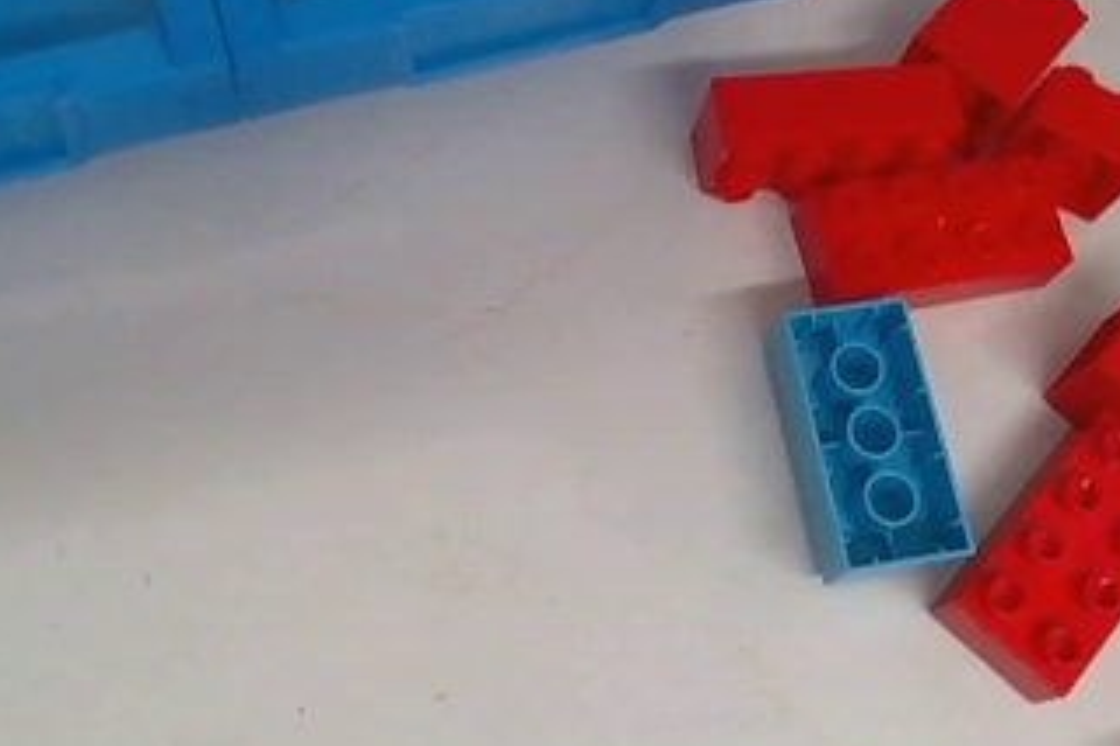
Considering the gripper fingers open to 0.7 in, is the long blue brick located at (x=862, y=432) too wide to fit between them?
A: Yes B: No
A
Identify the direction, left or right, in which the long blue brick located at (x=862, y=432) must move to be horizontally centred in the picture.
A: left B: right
A
